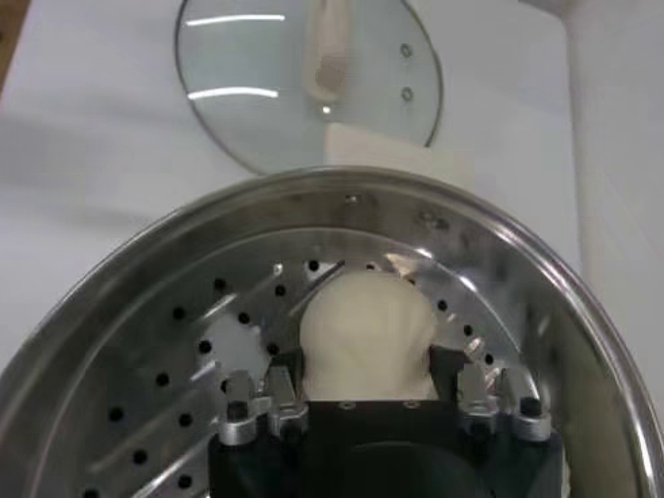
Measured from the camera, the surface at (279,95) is 45.2 cm away.
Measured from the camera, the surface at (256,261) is 25.1 cm away.
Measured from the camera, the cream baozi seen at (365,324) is 22.6 cm away.
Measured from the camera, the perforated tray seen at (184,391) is 22.6 cm away.
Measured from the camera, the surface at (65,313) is 15.7 cm away.
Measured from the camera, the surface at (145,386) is 22.1 cm away.
